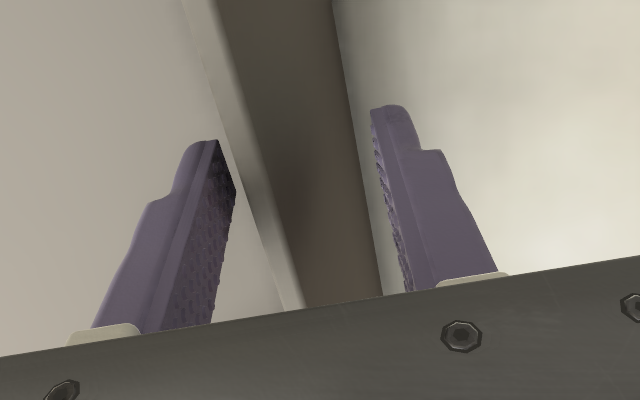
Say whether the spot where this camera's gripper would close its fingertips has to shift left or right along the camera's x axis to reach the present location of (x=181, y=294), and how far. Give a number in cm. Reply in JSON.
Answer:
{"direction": "left", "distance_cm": 2.2}

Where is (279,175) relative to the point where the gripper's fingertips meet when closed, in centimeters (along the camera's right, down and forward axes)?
(-0.5, 0.8, -1.6)

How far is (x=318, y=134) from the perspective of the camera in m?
0.172

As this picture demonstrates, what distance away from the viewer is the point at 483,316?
6.1cm

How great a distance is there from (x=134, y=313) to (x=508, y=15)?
6.52 inches

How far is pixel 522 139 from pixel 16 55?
0.199 m

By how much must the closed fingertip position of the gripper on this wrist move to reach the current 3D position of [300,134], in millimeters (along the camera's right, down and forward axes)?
(0, -6, 2)

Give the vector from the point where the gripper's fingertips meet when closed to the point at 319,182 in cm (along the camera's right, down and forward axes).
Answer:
(0.6, 0.9, 1.9)

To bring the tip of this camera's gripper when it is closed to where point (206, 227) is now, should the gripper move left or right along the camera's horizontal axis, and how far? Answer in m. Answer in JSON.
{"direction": "left", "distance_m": 0.022}

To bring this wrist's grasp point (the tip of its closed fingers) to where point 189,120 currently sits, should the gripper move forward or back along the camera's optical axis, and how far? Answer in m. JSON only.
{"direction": "forward", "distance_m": 0.055}

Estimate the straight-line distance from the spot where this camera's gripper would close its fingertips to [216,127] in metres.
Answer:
0.072

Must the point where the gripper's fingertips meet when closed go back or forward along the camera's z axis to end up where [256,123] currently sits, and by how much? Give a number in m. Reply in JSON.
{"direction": "back", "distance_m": 0.029}

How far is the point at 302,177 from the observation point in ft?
0.506

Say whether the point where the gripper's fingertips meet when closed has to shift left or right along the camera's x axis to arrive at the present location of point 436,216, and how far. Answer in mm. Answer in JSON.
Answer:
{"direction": "right", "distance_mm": 29}

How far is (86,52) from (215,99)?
0.313 feet

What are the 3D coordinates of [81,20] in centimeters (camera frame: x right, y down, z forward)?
(-8.5, -6.4, 17.9)

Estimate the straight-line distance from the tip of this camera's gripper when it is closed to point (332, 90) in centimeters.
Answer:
4.9

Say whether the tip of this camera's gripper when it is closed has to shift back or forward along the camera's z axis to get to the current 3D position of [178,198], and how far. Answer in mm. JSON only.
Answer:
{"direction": "back", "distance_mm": 30}

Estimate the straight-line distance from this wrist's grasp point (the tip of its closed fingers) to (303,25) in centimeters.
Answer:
4.2

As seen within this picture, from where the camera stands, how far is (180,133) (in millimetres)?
208
